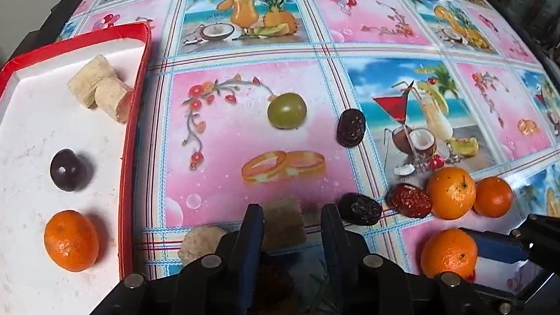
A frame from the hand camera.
- With the camera turned upside down around its lens axis, which side of the dark date near [272, 279] would the dark plum near [68, 170] be on, left or right?
- Right.
- A cursor meant for the dark date near [272, 279] was placed on the dark plum near [68, 170] by mistake. Which direction, as seen in this photo, corrects it: left or right?
- Right.
- Splitting the image down the middle and listing items per half, on which half's list, right or left, does the red tray near [135, 102] appear?
- Left.
